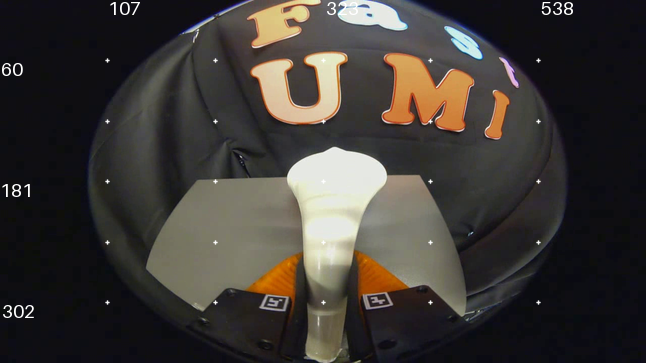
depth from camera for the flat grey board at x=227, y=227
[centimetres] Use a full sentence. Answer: Measured from the camera, the flat grey board at x=227, y=227 is 20.4 cm away.
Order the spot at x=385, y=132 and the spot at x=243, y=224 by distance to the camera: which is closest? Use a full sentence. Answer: Checking the spot at x=385, y=132 against the spot at x=243, y=224, the one with less depth is the spot at x=243, y=224.
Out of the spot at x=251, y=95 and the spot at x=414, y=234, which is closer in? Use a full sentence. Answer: Of the two, the spot at x=251, y=95 and the spot at x=414, y=234, the one nearest the camera is the spot at x=414, y=234.
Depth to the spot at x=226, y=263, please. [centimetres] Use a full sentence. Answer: The spot at x=226, y=263 appears at a camera distance of 16.1 cm.
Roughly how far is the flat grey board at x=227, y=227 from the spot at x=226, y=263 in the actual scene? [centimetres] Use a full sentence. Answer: The actual distance between the flat grey board at x=227, y=227 and the spot at x=226, y=263 is close to 6.5 cm.
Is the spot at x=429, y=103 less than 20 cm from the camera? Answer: No
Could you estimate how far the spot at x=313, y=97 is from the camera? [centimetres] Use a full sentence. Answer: The spot at x=313, y=97 lies at roughly 50.6 cm from the camera.
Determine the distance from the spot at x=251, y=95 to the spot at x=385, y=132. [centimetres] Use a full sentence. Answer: The spot at x=251, y=95 and the spot at x=385, y=132 sit about 57.1 cm from each other.
